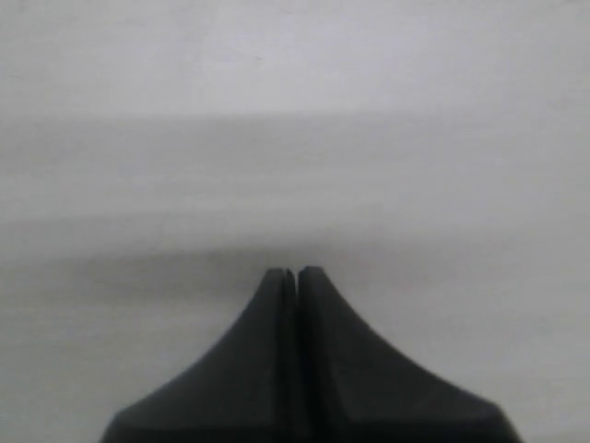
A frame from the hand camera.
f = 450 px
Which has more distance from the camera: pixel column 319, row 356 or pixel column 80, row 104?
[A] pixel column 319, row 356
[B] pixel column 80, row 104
B
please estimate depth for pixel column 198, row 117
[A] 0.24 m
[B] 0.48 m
A
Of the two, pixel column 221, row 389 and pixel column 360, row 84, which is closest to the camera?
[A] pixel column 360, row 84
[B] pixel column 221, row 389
B
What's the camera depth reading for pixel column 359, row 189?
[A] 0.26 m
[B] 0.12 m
A
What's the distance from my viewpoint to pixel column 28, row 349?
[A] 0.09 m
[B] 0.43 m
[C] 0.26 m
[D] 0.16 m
C
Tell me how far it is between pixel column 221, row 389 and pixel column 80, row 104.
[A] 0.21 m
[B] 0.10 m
A
